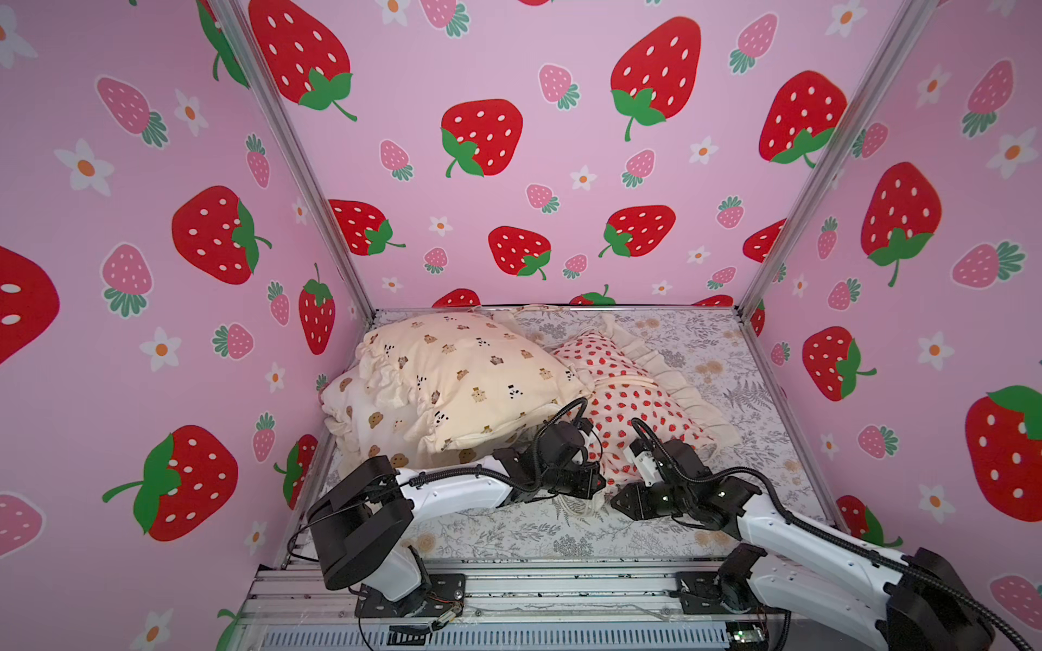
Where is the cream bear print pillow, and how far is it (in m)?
(459, 381), 0.795 m
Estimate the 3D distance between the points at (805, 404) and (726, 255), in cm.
45.3
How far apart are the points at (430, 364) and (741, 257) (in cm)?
91.2
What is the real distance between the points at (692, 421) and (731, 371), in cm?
24.1
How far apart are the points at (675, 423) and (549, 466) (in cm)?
41.5
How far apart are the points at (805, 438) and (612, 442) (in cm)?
53.7
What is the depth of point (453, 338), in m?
0.891
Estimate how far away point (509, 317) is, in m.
1.211
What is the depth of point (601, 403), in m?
0.918
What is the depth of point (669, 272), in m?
1.187
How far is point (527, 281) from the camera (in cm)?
119.5
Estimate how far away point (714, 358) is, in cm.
113.5
